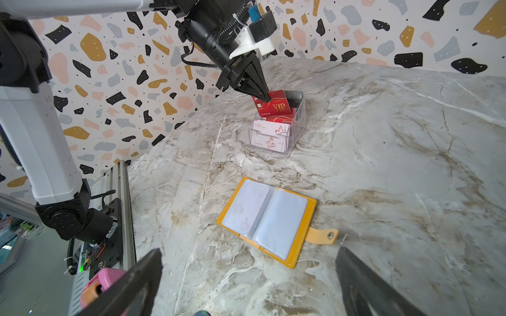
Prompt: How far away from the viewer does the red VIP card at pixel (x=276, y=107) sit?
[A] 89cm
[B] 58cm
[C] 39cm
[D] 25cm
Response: [C] 39cm

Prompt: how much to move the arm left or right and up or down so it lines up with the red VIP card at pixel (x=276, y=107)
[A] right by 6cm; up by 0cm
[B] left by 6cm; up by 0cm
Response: [A] right by 6cm; up by 0cm

